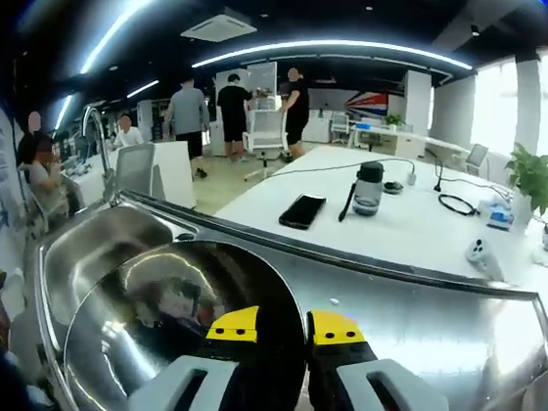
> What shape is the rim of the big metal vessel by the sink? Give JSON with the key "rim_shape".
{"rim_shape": "round"}
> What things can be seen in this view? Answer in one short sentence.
There is a sink with a shiny bowl, a tap, a white desk with a phone and a plant, some chairs, and several people.
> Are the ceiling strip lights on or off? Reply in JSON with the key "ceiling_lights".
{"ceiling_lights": "on"}
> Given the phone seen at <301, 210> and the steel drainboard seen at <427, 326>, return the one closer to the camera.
Of the phone seen at <301, 210> and the steel drainboard seen at <427, 326>, the shallower in depth is the steel drainboard.
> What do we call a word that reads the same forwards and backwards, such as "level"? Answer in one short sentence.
A word like that is called a palindrome.
